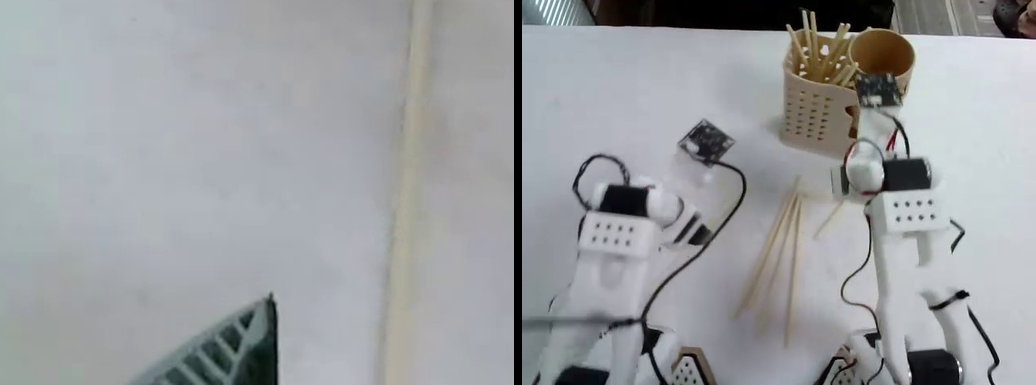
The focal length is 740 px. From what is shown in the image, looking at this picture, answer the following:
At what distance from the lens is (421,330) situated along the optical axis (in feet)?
0.691

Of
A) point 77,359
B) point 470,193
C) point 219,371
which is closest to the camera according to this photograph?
point 219,371

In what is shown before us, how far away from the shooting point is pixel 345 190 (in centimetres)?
21.5

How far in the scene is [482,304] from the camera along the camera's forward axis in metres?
0.205

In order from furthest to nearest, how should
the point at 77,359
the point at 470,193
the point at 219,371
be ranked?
the point at 77,359, the point at 470,193, the point at 219,371

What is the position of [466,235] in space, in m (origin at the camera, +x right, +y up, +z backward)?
(0.059, -0.012, -0.206)

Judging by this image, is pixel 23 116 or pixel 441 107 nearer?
pixel 441 107

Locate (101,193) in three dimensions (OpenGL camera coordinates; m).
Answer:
(-0.049, 0.000, -0.238)

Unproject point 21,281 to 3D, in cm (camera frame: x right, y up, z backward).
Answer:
(-7.6, -2.9, -24.8)

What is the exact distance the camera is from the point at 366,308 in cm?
21.5

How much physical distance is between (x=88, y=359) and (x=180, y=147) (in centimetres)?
7.5

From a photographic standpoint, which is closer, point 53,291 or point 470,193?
point 470,193

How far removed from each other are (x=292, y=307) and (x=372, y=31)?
0.279ft

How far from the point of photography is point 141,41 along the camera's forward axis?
23.2 cm

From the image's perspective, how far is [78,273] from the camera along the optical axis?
0.793 ft

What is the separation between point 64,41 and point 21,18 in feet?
0.055

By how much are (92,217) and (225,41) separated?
70mm

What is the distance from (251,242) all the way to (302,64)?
0.056m

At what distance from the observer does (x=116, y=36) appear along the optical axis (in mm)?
234

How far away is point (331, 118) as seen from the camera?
215 mm

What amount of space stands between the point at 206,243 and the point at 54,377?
6.9 centimetres

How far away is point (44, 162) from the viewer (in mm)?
243
